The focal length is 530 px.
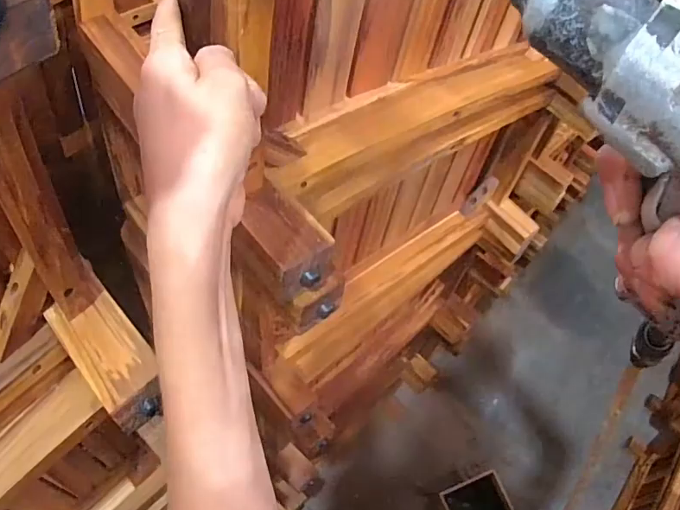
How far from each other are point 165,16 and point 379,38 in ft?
0.71

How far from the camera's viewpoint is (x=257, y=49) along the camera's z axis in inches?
11.25

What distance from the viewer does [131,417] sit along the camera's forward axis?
30.1cm

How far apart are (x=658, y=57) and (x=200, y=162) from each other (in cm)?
17.9

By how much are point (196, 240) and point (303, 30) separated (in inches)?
8.42

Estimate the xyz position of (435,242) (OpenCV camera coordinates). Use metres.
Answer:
(0.145, -0.020, 0.800)

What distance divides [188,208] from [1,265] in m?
0.17

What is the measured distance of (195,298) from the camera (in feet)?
0.78

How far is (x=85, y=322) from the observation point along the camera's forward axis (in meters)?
0.31

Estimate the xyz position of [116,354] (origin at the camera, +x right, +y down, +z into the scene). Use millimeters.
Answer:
(-138, 57, 301)

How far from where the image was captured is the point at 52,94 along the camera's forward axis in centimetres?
80.7

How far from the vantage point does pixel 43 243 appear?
0.832 ft

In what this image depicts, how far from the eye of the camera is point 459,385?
1675mm

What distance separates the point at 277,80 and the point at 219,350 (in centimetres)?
22.2

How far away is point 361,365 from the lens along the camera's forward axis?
1.02 metres

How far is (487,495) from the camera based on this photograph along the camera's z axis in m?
1.38

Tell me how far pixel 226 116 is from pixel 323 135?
0.22 m

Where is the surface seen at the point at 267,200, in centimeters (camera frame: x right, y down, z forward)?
(-5.3, -4.0, 38.4)
